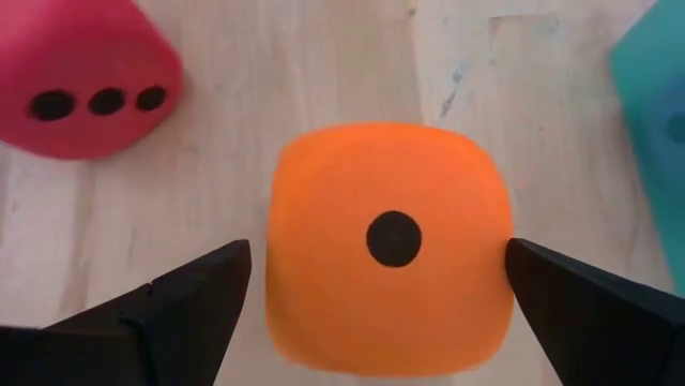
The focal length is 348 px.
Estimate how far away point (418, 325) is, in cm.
9.7
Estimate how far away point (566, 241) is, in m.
0.171
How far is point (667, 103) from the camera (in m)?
0.157
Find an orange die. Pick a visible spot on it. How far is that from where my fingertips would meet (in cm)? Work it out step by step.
Where the fingertips would meet: at (379, 256), depth ~ 10.9 cm
Orange die: at (387, 249), depth ~ 10.0 cm
Ahead = object depth - fingertip depth = 10.0 - 10.9 = -0.9 cm
Right of the fingertips ~ 0.2 cm
Down from the fingertips ~ -0.3 cm
Straight-line distance = sqrt(ahead**2 + right**2 + down**2) = sqrt((-0.9)**2 + 0.2**2 + (-0.3)**2) = 1.0 cm
